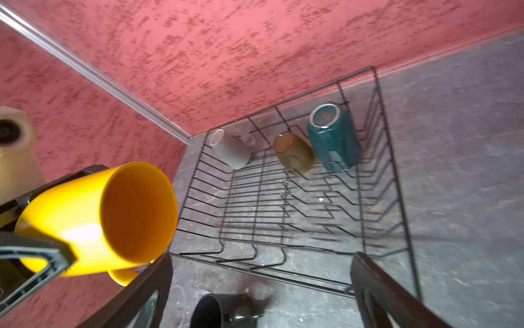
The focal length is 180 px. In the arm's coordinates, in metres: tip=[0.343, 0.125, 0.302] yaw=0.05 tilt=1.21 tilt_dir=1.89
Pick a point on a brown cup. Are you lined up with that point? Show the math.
Brown cup: pixel (295, 154)
Where the gripper would land if lowered straight down: (366, 294)
Offset right in the picture ≈ -0.041 m
Offset up in the picture ≈ 0.214 m
Picture right, in the arm's axes = (cos(yaw), sin(yaw)) = (cos(0.05), sin(0.05)) = (0.999, 0.050)
Picture up, in the arm's axes = (-sin(yaw), cos(yaw)) = (-0.050, 0.999)
Move = offset right × picture right + offset up × picture up = -0.041 × (0.999, 0.050) + 0.214 × (-0.050, 0.999) = (-0.052, 0.212) m
Target = tip + move = (0.343, 0.125) + (-0.052, 0.212) = (0.291, 0.337) m
Length of the move = √((-0.052)² + 0.212²) = 0.218 m
Lined up (within 0.02 m)? 0.218 ≥ 0.02, so no
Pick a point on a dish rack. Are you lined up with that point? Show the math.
Dish rack: pixel (268, 222)
Where the gripper would land if lowered straight down: (366, 294)
Offset right in the picture ≈ -0.168 m
Offset up in the picture ≈ 0.139 m
Picture right, in the arm's axes = (cos(yaw), sin(yaw)) = (cos(0.05), sin(0.05)) = (0.999, 0.050)
Picture up, in the arm's axes = (-sin(yaw), cos(yaw)) = (-0.050, 0.999)
Move = offset right × picture right + offset up × picture up = -0.168 × (0.999, 0.050) + 0.139 × (-0.050, 0.999) = (-0.175, 0.130) m
Target = tip + move = (0.343, 0.125) + (-0.175, 0.130) = (0.168, 0.255) m
Length of the move = √((-0.175)² + 0.130²) = 0.218 m
Lined up (within 0.02 m)? 0.218 ≥ 0.02, so no
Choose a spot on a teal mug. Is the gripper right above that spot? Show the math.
Teal mug: pixel (332, 131)
Where the gripper would land if lowered straight down: (366, 294)
Offset right in the picture ≈ 0.039 m, ignoring height (the point only appears left of the landing spot because of the viewpoint)
Offset up in the picture ≈ 0.188 m
Picture right, in the arm's axes = (cos(yaw), sin(yaw)) = (cos(0.05), sin(0.05)) = (0.999, 0.050)
Picture up, in the arm's axes = (-sin(yaw), cos(yaw)) = (-0.050, 0.999)
Move = offset right × picture right + offset up × picture up = 0.039 × (0.999, 0.050) + 0.188 × (-0.050, 0.999) = (0.030, 0.190) m
Target = tip + move = (0.343, 0.125) + (0.030, 0.190) = (0.373, 0.315) m
Length of the move = √(0.030² + 0.190²) = 0.192 m
Lined up (within 0.02 m)? 0.192 ≥ 0.02, so no
